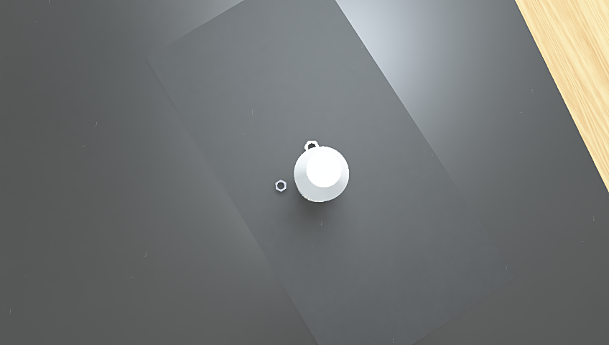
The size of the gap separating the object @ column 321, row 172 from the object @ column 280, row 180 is 1.2 centimetres.
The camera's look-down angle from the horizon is 85°.
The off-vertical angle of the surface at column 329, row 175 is 90°.
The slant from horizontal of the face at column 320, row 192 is 64°.
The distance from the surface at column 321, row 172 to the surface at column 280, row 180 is 14.4 centimetres.
